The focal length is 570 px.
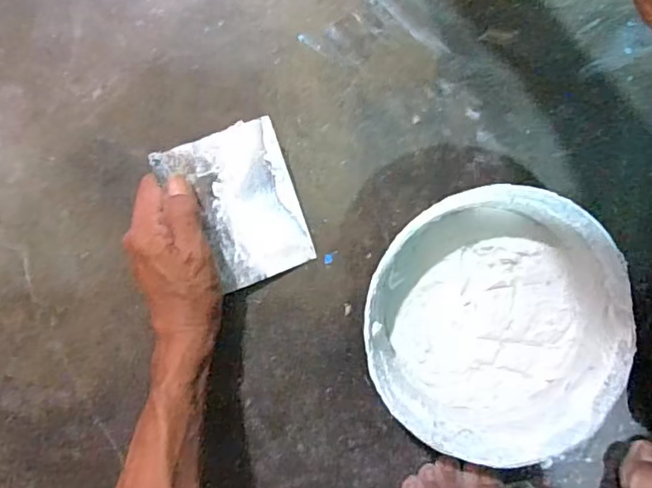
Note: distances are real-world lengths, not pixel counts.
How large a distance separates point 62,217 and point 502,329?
1.193 ft

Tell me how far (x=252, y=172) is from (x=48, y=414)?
0.870ft

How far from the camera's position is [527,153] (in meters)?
0.454

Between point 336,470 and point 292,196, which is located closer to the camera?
point 292,196

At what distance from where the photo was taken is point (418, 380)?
46.0cm

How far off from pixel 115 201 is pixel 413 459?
1.044 feet

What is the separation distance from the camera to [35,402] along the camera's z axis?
0.475 m

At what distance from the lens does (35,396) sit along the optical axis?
475mm

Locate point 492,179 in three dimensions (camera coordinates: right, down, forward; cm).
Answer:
(13.3, -5.2, 44.8)

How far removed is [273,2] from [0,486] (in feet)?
1.493

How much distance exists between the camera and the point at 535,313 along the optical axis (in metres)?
0.449

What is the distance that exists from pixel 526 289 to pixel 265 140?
23.3 centimetres

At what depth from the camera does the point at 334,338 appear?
0.464 m

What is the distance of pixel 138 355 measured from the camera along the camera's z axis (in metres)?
0.472

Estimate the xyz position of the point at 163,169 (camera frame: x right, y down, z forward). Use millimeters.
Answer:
(-115, -53, 398)

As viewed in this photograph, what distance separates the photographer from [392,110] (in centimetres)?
44.3

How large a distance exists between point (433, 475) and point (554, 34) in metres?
0.364

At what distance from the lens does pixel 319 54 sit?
0.440 meters

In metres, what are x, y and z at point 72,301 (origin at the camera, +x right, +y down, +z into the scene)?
(-0.205, 0.046, 0.465)
